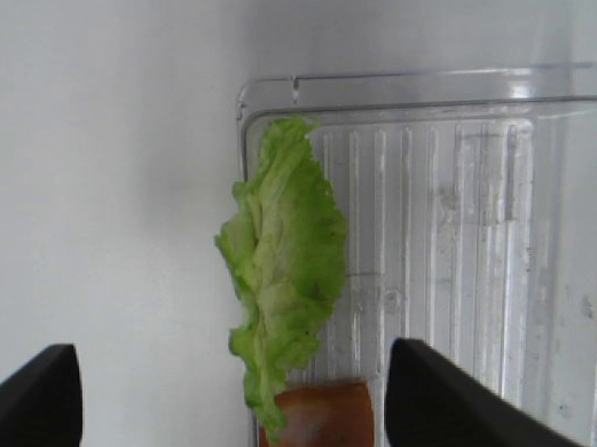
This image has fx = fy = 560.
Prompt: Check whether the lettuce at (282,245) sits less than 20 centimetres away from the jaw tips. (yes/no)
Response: Yes.

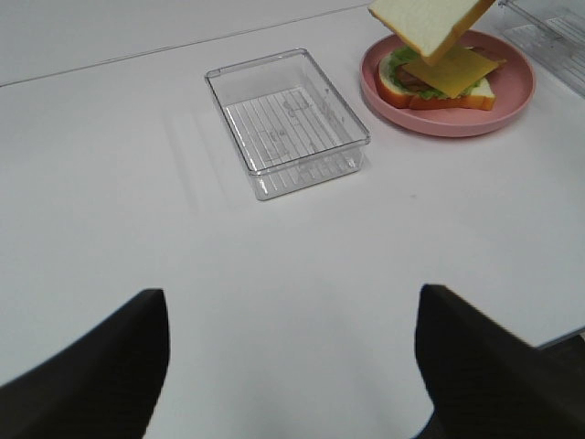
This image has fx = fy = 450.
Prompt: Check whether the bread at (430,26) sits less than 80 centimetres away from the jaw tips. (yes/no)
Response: Yes.

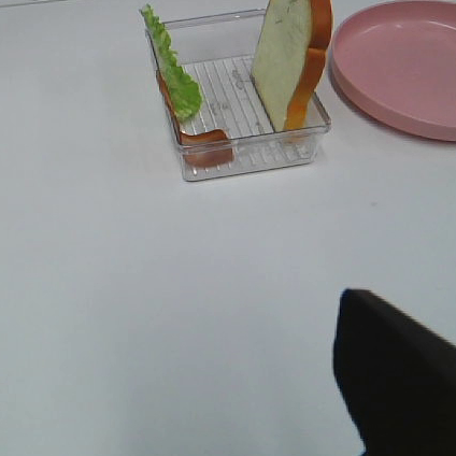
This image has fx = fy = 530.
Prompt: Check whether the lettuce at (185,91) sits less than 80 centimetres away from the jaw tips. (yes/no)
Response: Yes.

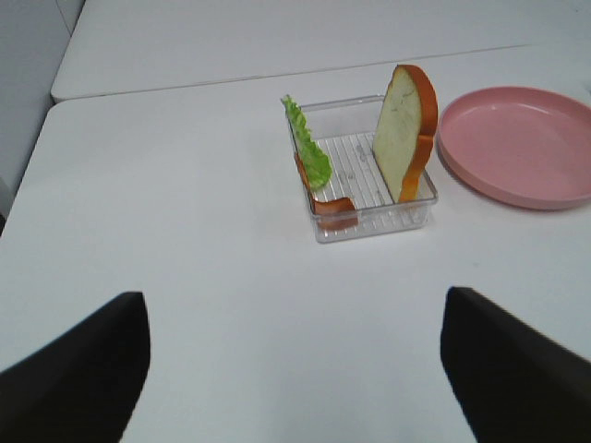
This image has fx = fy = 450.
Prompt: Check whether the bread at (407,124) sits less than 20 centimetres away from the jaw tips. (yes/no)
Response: No.

